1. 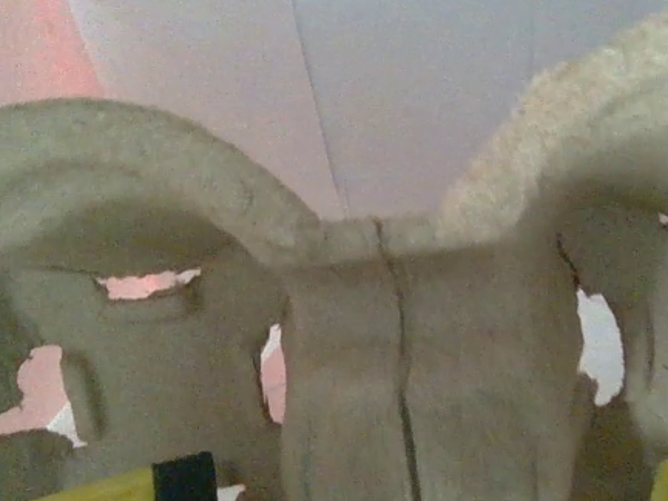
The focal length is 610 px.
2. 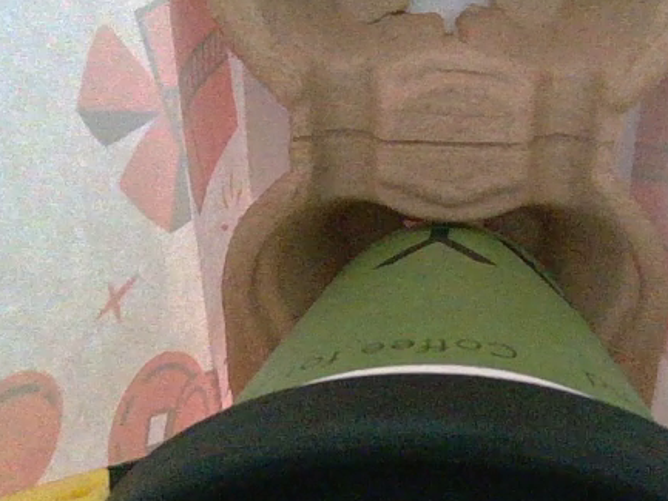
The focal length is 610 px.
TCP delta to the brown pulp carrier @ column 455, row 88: 0.007 m right, 0.047 m up and 0.076 m forward
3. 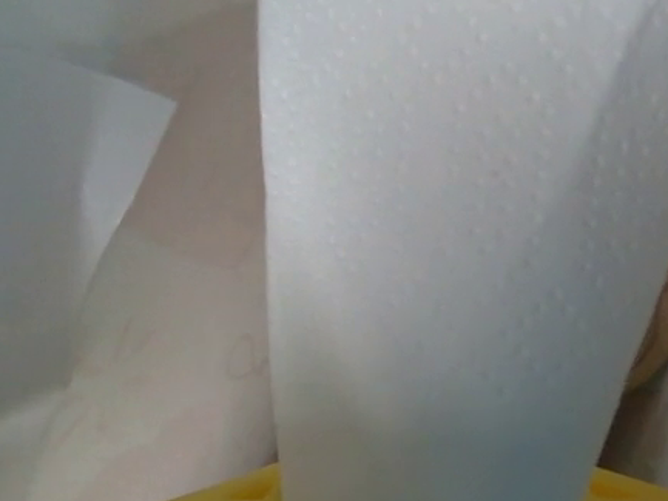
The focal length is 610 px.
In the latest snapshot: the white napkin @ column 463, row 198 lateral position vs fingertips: 0.003 m right
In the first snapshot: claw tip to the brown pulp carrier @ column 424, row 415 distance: 0.030 m
